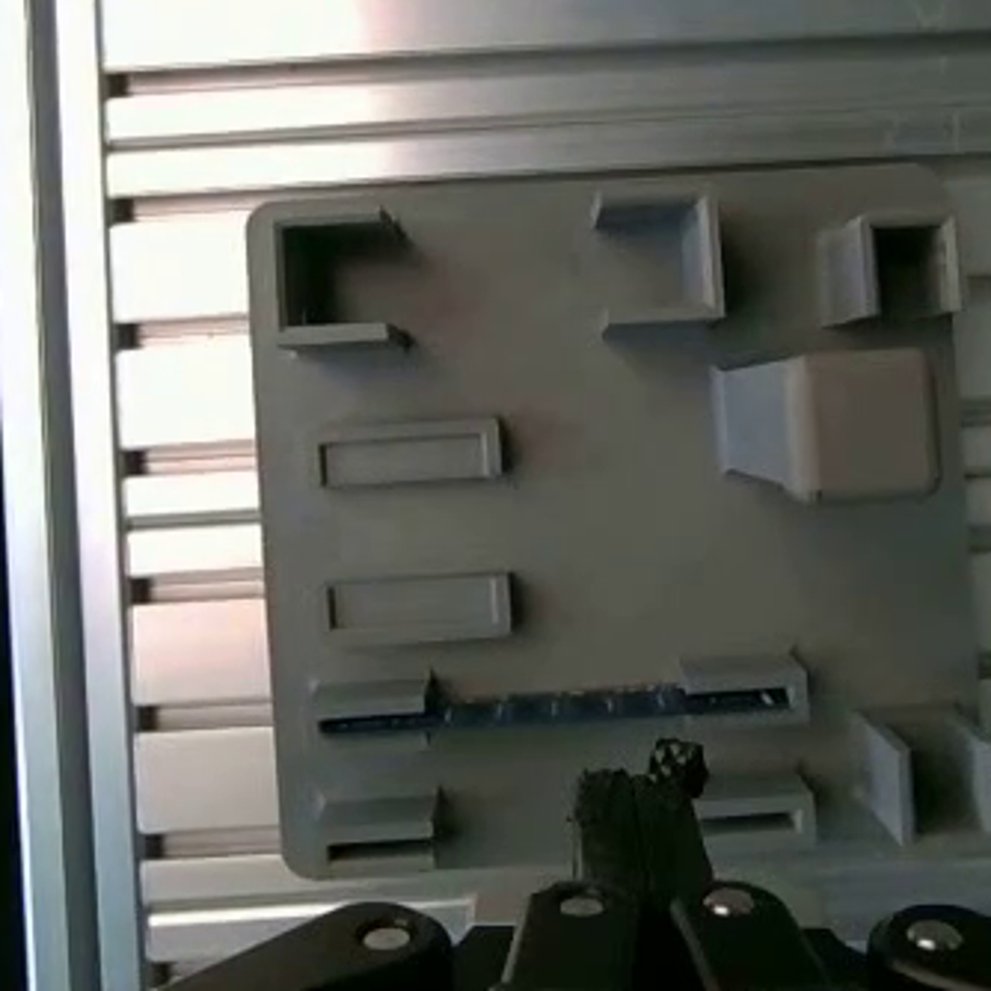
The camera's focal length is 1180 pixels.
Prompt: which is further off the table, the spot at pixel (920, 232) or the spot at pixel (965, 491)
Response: The spot at pixel (920, 232) is higher.

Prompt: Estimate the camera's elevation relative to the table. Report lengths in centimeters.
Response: The camera is at 37.1 centimeters.

